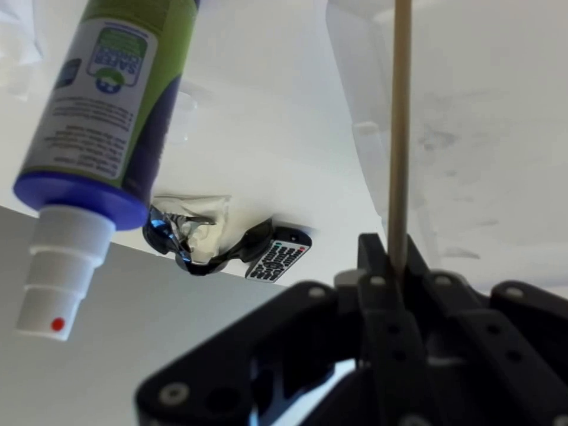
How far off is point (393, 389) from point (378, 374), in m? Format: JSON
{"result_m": 0.005}
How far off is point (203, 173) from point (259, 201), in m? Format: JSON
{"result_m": 0.077}
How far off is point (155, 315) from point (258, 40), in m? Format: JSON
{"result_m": 1.635}
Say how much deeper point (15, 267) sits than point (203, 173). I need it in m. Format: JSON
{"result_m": 1.139}
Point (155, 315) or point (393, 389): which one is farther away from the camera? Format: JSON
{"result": "point (155, 315)"}
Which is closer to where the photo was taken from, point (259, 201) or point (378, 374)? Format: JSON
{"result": "point (378, 374)"}
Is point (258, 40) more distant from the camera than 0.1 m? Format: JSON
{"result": true}
